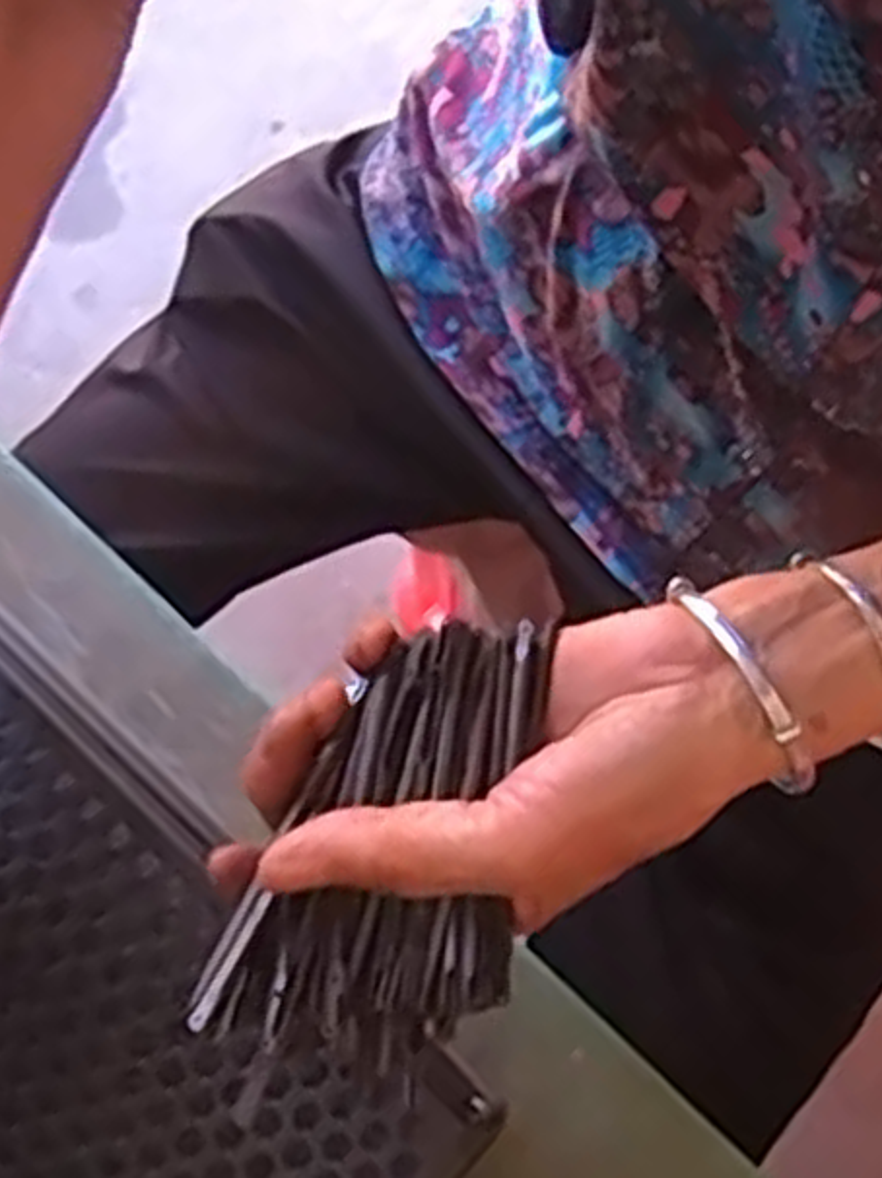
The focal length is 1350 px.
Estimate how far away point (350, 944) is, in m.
0.333
